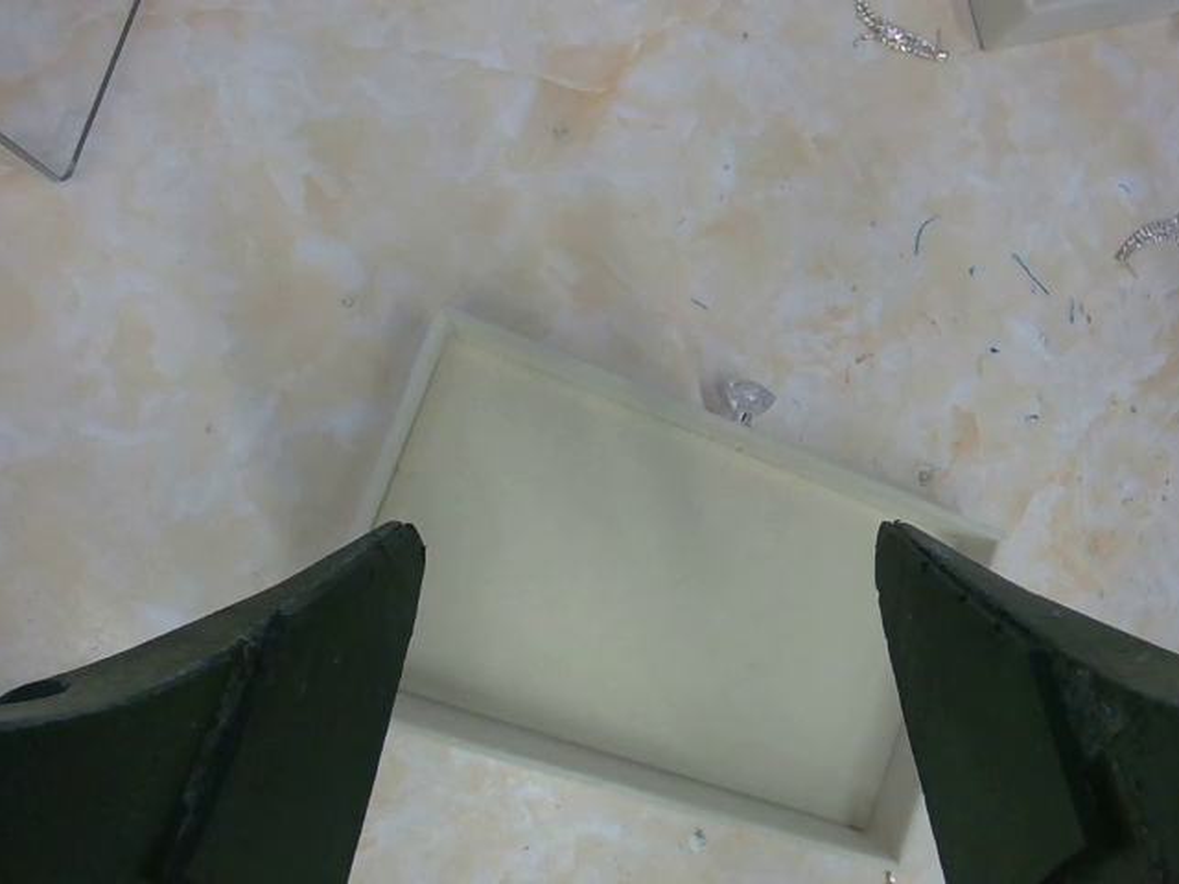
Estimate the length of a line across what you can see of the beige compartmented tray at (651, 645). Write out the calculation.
Real size ≈ 13.9 cm
Edge pixels: (600, 780), (715, 417)
Apparent size = √((715 - 600)² + (780 - 417)²) = 381 px
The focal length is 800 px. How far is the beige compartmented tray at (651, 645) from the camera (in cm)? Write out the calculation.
Distance from the camera = focal length · real size / apparent size = 800 · 13.9 / 381 = 29.2 cm
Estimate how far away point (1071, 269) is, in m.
0.35
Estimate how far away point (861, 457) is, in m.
0.32
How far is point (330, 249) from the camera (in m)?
0.28
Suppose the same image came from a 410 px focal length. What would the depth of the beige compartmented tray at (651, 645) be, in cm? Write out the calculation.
Distance from the camera = focal length · real size / apparent size = 410 · 13.9 / 381 = 15.0 cm
